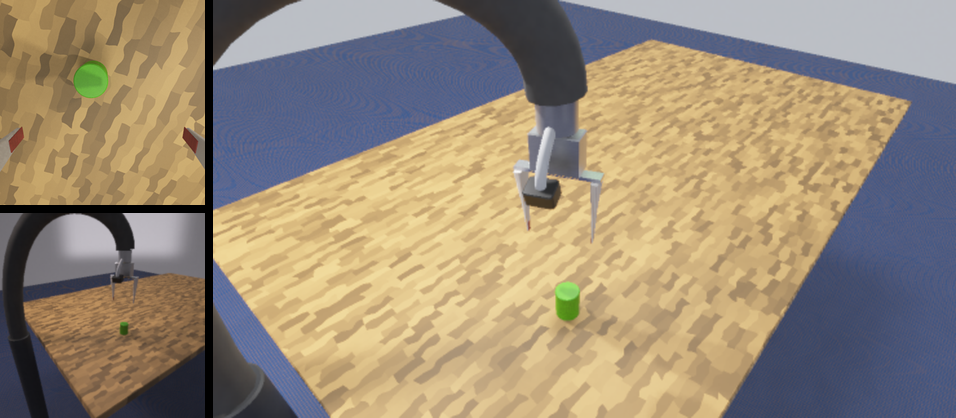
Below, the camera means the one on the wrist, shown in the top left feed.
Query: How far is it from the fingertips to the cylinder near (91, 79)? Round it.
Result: 10 cm in a straight line.
